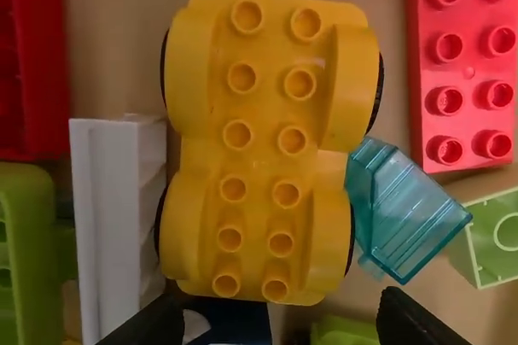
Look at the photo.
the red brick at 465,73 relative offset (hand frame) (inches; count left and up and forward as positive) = -2.4, +2.3, +1.7
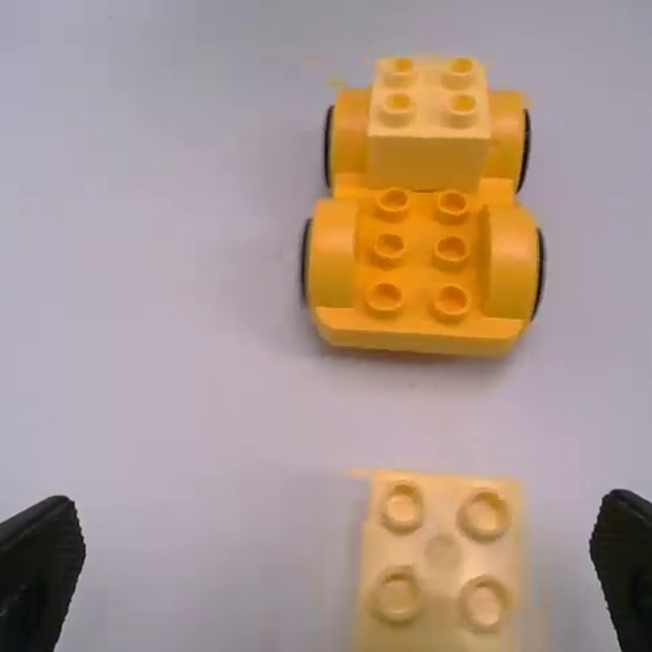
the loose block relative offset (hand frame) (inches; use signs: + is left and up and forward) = -0.8, -0.5, +0.2
